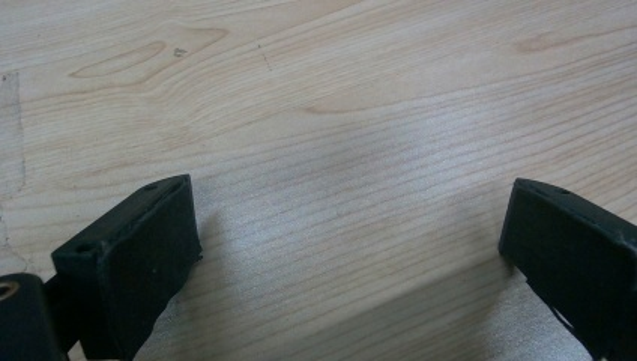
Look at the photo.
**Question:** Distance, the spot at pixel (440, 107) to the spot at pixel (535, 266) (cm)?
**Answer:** 6.5

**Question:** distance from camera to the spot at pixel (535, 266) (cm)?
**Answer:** 7.7

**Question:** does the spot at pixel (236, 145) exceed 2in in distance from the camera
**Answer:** yes

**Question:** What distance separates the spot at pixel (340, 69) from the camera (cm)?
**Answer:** 12.7

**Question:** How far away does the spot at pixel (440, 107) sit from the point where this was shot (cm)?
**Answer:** 12.1

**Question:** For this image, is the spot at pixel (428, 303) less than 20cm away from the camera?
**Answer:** yes

